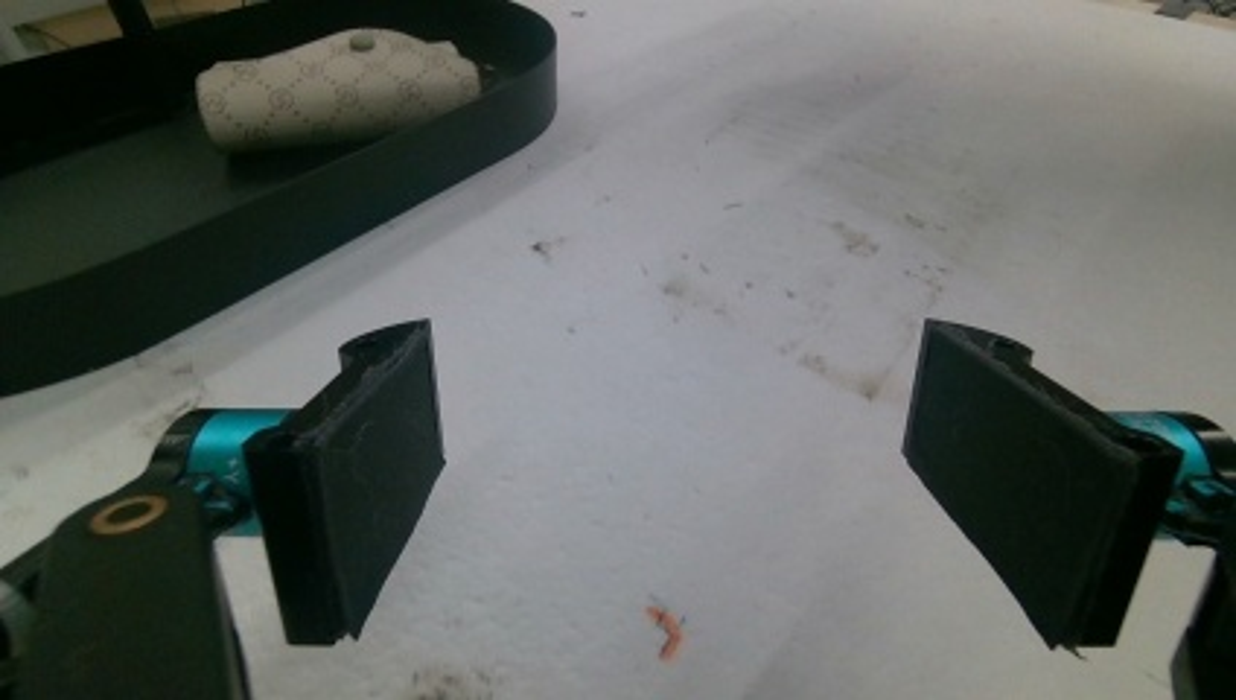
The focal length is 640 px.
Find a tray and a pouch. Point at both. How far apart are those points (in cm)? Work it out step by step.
Tray: pixel (295, 205), depth ≈ 20.3 cm
Pouch: pixel (342, 88), depth ≈ 25.3 cm
Gap in the image plane ≈ 5.9 cm
Depth gap = 25.3 - 20.3 = 5.0 cm
Distance = sqrt(gap in the image plane^2 + depth gap^2) = sqrt(5.9^2 + 5.0^2) = 7.7 cm
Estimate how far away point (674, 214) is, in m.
0.248
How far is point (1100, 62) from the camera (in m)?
0.390
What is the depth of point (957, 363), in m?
0.093
